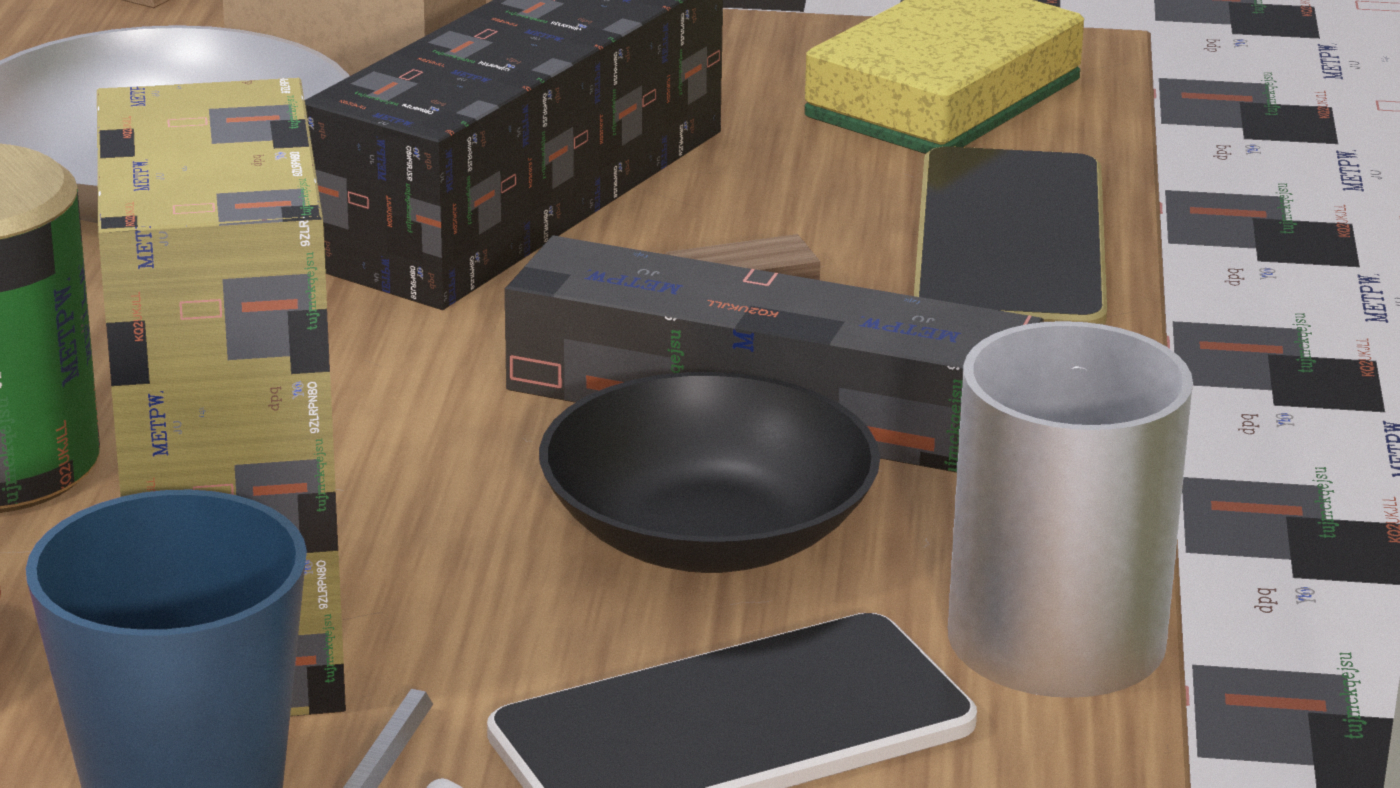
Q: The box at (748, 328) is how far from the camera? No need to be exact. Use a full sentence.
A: The box at (748, 328) sits 4 ft from the camera.
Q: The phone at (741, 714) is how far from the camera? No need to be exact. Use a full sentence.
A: The phone at (741, 714) sits 3 ft from the camera.
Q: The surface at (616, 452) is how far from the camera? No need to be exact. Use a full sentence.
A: The surface at (616, 452) sits 4 ft from the camera.
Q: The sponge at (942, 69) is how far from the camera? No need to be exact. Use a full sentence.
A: The sponge at (942, 69) sits 5 ft from the camera.
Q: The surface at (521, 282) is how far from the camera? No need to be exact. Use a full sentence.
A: The surface at (521, 282) sits 4 ft from the camera.
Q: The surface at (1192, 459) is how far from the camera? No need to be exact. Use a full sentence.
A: The surface at (1192, 459) sits 8 ft from the camera.
